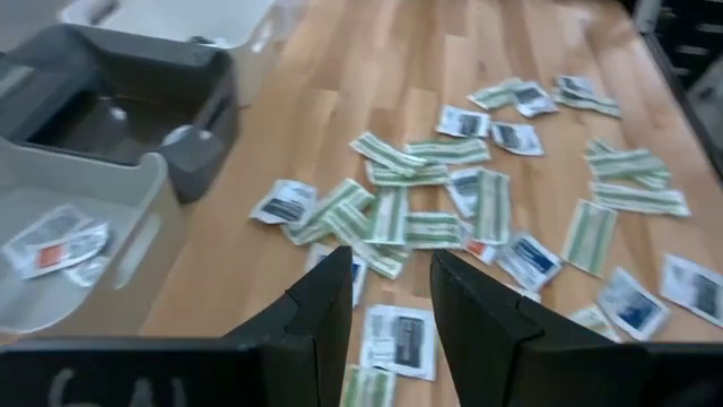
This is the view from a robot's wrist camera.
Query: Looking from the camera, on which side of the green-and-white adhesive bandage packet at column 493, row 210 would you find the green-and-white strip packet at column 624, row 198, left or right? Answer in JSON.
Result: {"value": "right"}
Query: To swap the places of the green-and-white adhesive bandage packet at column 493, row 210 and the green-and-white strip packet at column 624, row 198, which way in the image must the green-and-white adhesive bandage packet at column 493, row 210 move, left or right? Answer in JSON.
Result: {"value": "right"}
